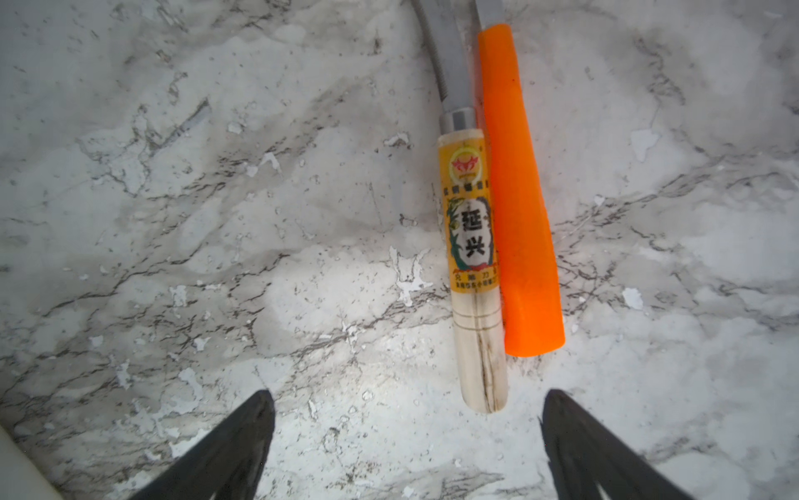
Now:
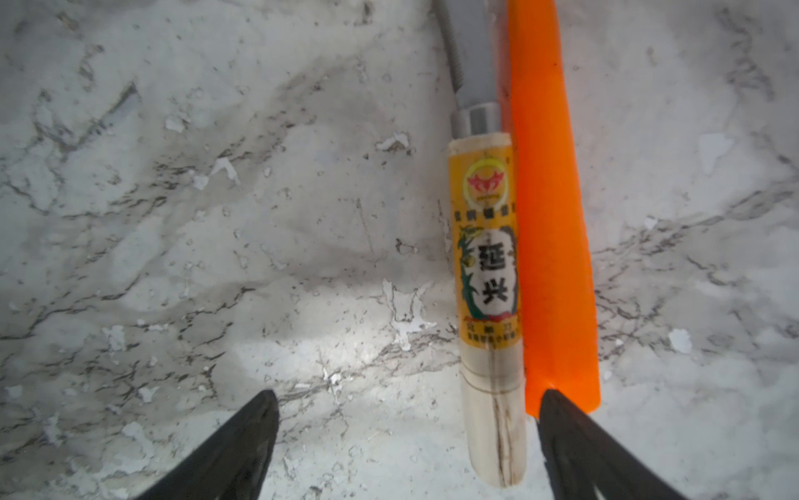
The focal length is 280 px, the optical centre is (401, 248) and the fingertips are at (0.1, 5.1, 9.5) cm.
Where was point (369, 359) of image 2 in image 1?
[379, 314]
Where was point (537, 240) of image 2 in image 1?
[506, 209]
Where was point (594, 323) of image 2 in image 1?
[556, 277]
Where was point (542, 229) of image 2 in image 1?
[510, 201]
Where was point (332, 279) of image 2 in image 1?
[350, 247]
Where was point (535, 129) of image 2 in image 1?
[502, 127]
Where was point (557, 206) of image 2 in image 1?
[520, 183]
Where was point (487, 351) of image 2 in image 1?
[471, 295]
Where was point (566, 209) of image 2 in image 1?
[528, 186]
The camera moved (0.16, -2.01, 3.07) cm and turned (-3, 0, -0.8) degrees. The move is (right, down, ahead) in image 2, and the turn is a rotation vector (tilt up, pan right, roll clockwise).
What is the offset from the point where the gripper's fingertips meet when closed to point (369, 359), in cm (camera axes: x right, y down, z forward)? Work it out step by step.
Same point in image 1: (379, 314)
Lens distortion: small
Without the rotation = (379, 314) rotated by (3, 0, 0.8) degrees = (378, 298)
Parallax in y = 298 - 359 = -61 px
Pixels from centre = 298 - 248 = 50 px
Depth = (focal length · move down - pixels from centre · move ahead) / parallax = (280 · (-2.01) - 50 · 3.07) / (-61) = (-562.8 - 153.5) / (-61) = -716.3 / (-61) = 11.7 cm
Right of the camera ≈ -1.3 cm
Down from the camera ≈ 4.4 cm
Offset = (right, down, depth) - fingertips = (-1.3, 4.4, 11.7) - (0.1, 5.1, 9.5) = (-1.4, -0.7, 2.2) cm
Would the fingertips close on that exact spot? no
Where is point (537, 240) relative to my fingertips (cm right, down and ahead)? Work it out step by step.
Same point in image 1: (506, 209)
Lens distortion: small, but non-square pixels can throw off triangulation
Estimated depth ≈ 10.0 cm
Right of the camera = (x - centre x) · depth / focal length = (537 - 401) · 10.0 / 280 = 4.9 cm
Down from the camera = (y - centre y) · depth / focal length = (240 - 248) · 10.0 / 280 = -0.3 cm
Offset = (right, down, depth) - fingertips = (4.9, -0.3, 10.0) - (0.1, 5.1, 9.5) = (4.8, -5.4, 0.5) cm
Would the fingertips close on that exact spot? no
